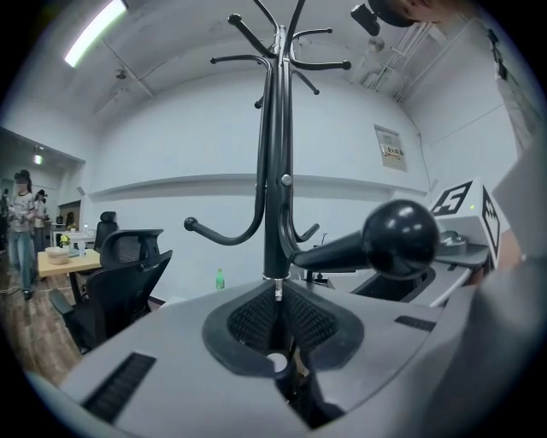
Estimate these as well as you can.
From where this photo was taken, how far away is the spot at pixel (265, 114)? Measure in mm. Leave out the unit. 154
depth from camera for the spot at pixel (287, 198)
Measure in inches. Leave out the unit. 5
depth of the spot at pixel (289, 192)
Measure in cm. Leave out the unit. 14
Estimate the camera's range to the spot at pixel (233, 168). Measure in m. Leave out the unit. 1.04
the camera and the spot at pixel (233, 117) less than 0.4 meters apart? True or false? False.
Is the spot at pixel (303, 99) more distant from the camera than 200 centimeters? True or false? False.
